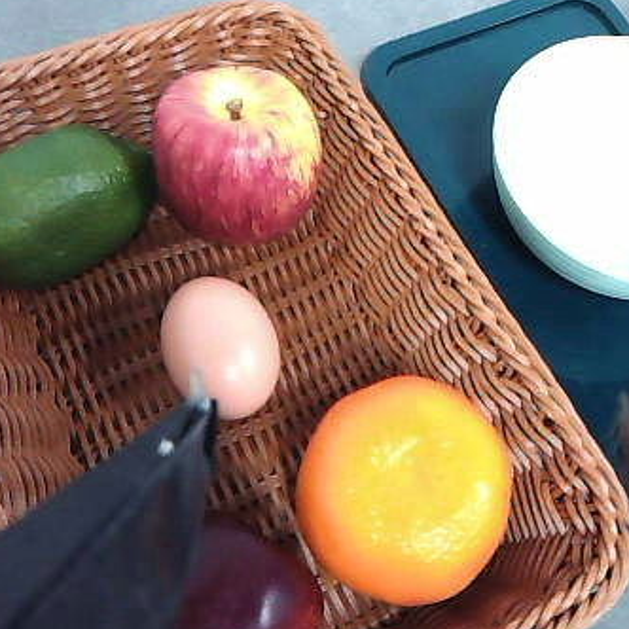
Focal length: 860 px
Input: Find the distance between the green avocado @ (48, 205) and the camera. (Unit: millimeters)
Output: Roughly 336 millimeters.
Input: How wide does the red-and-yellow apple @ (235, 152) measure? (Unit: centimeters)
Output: That'd be about 6.8 centimeters.
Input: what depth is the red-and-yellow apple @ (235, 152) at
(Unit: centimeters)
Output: Its depth is about 33.9 centimeters.
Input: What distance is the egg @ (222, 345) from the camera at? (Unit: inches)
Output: It's 12.9 inches away.
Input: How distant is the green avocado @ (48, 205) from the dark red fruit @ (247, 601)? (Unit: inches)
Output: Looks like 6.6 inches.
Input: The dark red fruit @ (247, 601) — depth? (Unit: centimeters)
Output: That's 26.8 centimeters.
